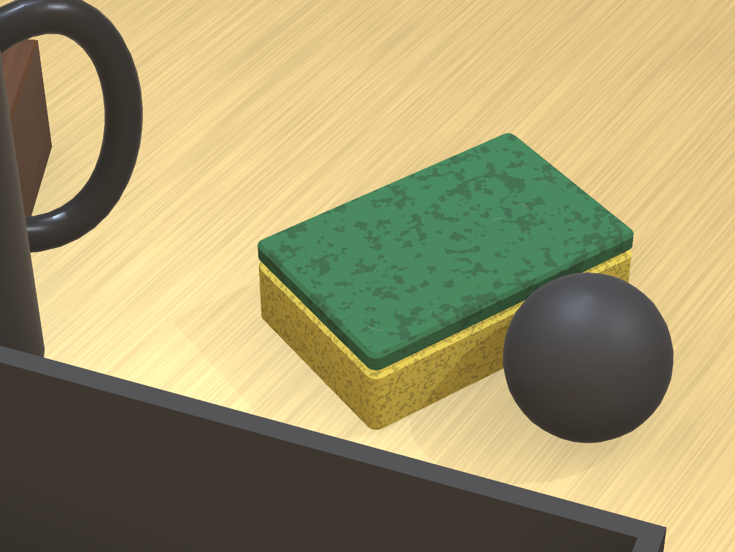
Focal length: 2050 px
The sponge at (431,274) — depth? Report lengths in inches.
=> around 20.9 in
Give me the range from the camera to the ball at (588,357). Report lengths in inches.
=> around 19.5 in
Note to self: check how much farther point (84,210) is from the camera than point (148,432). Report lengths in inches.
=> around 4.3 in
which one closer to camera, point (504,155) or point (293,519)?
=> point (293,519)
